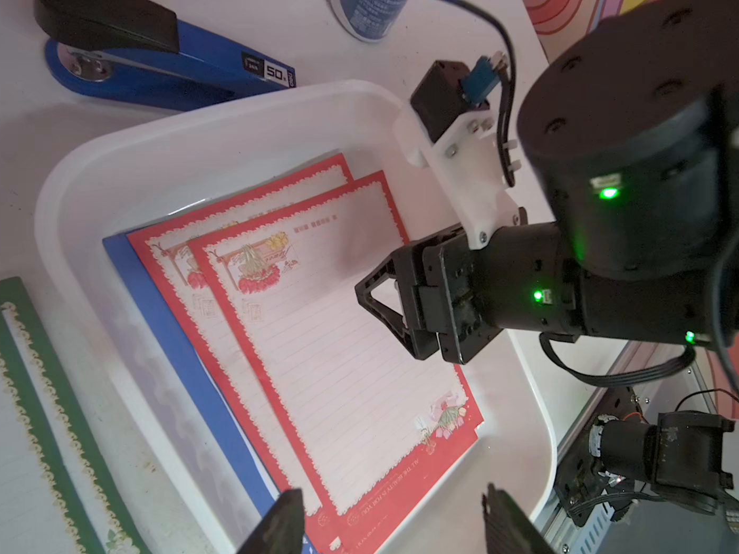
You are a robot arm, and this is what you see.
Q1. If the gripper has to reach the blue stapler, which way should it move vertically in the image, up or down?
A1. Up.

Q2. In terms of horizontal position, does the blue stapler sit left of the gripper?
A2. Yes.

